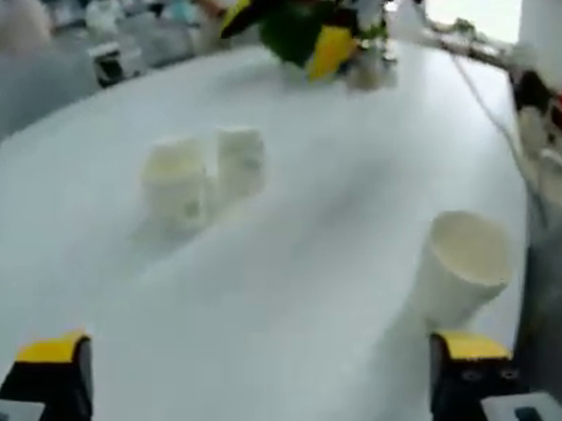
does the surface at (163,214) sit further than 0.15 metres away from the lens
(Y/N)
Y
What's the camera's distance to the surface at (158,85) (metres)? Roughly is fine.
Somewhere near 0.85 metres.
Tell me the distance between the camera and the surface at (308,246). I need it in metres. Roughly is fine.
Approximately 0.32 metres.
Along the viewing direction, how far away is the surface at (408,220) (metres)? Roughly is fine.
The surface at (408,220) sits about 0.35 metres away.
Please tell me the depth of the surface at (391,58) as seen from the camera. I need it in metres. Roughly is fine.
The depth is 0.75 metres.
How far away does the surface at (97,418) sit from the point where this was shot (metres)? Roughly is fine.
I'd estimate 0.17 metres.
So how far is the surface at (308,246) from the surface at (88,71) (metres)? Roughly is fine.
About 2.77 metres apart.
